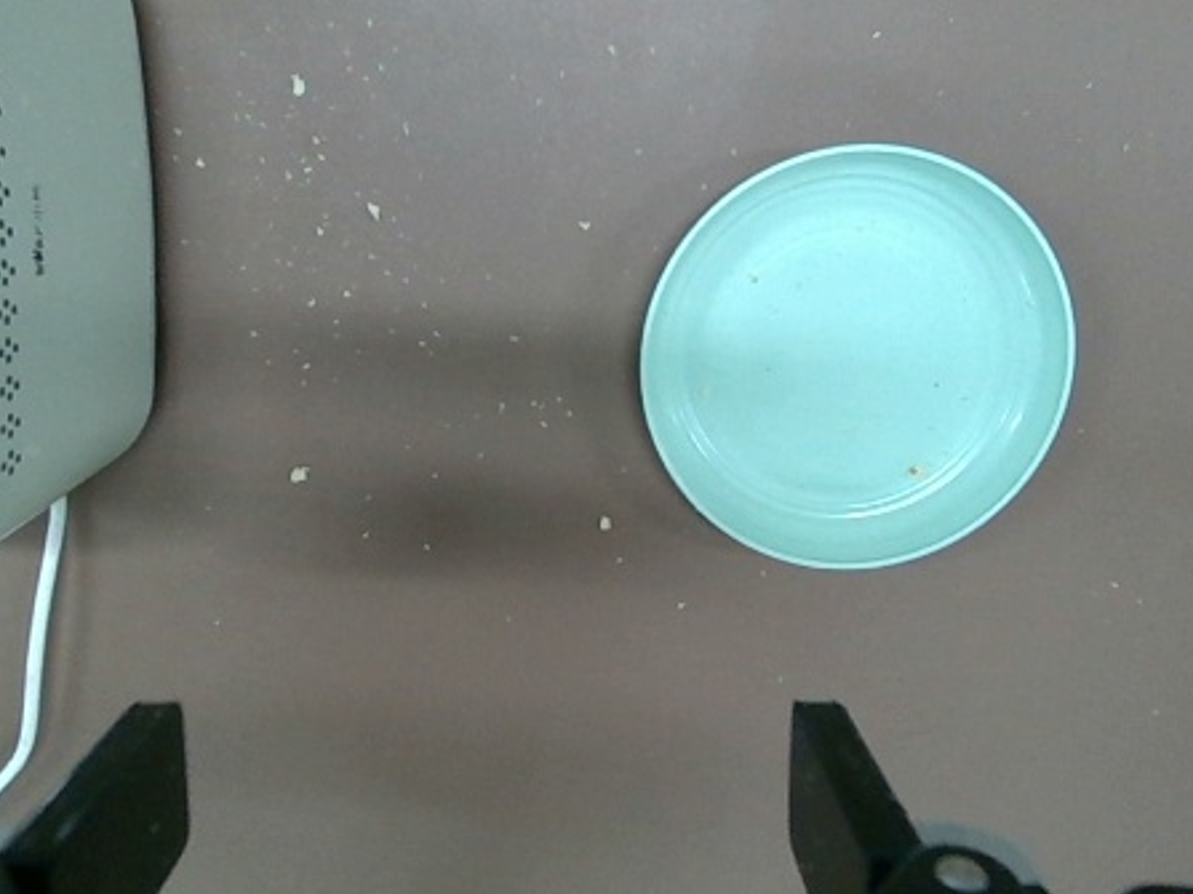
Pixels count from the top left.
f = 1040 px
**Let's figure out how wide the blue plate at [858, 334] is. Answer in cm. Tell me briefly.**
The width across the blue plate at [858, 334] works out to 19.9 centimetres.

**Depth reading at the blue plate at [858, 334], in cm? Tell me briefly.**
From the viewpoint of this photo, the blue plate at [858, 334] is 48.8 centimetres away.

